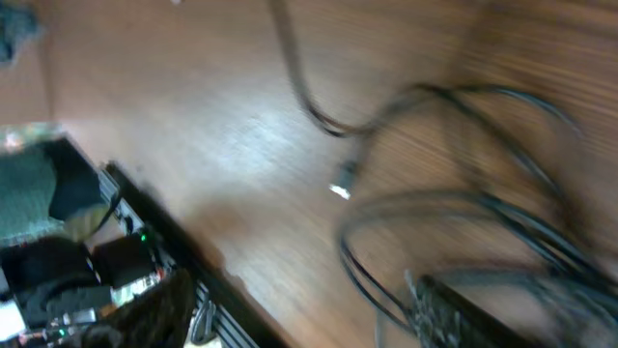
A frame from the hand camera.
Q1. Lateral offset direction of the small plug at x=342, y=185 relative to the TCP: left or right?
A1. Right

Q2. Looking at this photo, what's the depth of the small plug at x=342, y=185? (in m) A rough figure will do.
A2. Roughly 0.22 meters

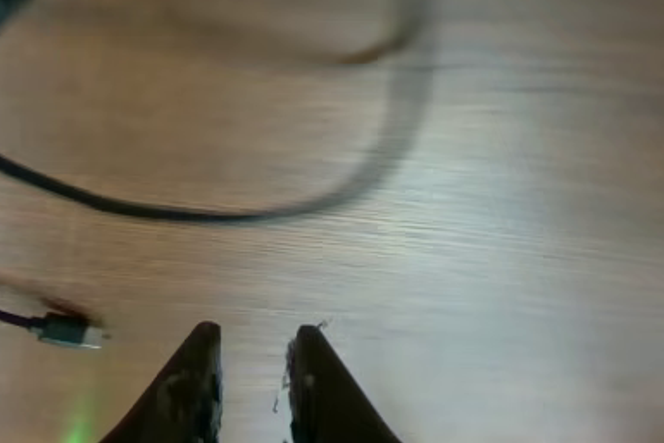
Q3. Lateral offset direction of the small plug at x=66, y=331 relative to the TCP: left or right?
A3. Left

Q4. Looking at this photo, what's the depth of the small plug at x=66, y=331? (in m) A rough figure will do.
A4. Roughly 0.22 meters

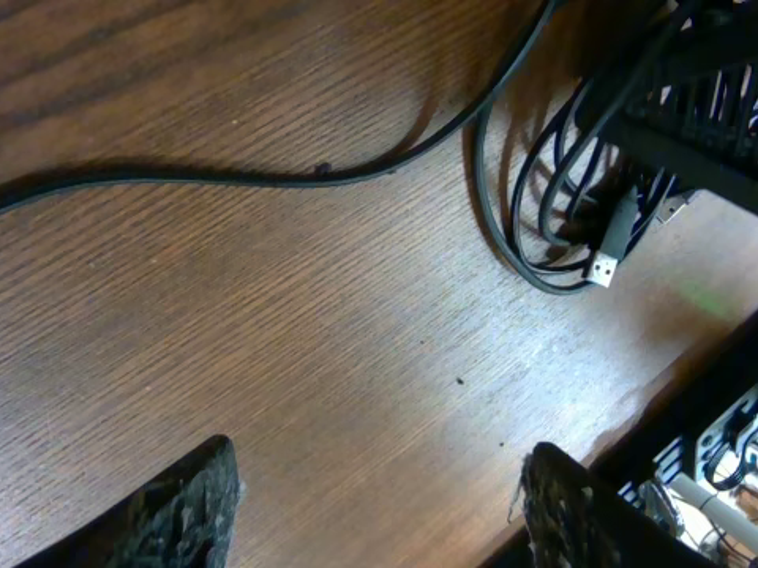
Q5. Lateral offset direction of the small plug at x=607, y=254 relative to the TCP: left or right?
A5. Right

Q6. Looking at this photo, what's the depth of the small plug at x=607, y=254? (in m) A rough figure will do.
A6. Roughly 0.22 meters

